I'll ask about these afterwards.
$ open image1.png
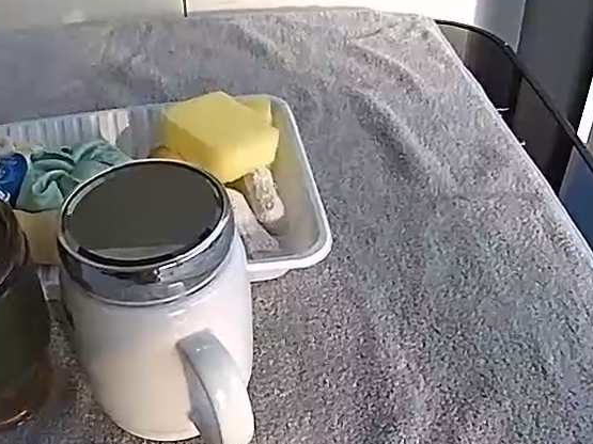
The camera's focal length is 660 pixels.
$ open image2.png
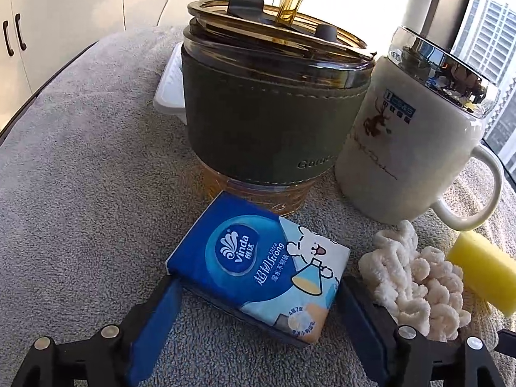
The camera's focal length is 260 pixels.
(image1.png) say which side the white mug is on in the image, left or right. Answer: left
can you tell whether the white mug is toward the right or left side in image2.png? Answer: right
